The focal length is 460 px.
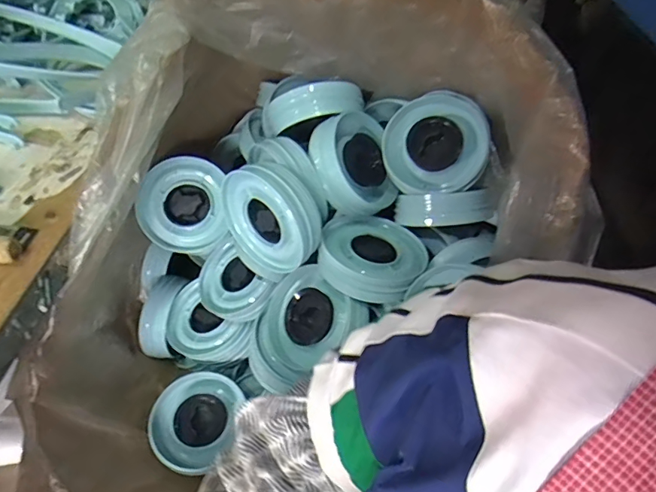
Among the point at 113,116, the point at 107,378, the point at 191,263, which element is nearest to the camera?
the point at 113,116

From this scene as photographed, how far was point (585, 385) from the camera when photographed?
150 mm

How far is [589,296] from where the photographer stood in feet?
0.539

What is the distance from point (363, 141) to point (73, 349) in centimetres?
44.2

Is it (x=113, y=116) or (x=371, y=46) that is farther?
(x=371, y=46)

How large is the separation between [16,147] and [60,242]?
0.176 metres

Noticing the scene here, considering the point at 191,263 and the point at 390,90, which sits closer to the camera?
the point at 390,90

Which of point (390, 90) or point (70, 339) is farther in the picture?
point (390, 90)

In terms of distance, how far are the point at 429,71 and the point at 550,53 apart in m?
0.181

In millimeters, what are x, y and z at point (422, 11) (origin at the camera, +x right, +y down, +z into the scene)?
(110, -272, 523)

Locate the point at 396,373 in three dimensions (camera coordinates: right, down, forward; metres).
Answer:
(0.031, 0.058, 0.205)

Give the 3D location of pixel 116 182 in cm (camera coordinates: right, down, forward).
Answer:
(-23.5, -7.1, 53.1)

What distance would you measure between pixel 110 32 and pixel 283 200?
47.1 centimetres

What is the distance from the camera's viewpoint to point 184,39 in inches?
20.76

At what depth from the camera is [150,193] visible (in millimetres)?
662

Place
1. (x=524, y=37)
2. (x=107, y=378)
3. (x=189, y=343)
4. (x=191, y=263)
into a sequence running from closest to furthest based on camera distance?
1. (x=524, y=37)
2. (x=107, y=378)
3. (x=189, y=343)
4. (x=191, y=263)

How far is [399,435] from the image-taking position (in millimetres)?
210

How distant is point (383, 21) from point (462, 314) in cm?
48.8

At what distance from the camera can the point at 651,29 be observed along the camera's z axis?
736 millimetres

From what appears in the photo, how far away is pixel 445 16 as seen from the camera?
51.0 centimetres

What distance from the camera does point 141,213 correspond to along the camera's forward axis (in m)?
0.666

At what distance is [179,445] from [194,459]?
0.028 metres

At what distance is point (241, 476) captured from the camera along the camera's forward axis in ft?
1.085
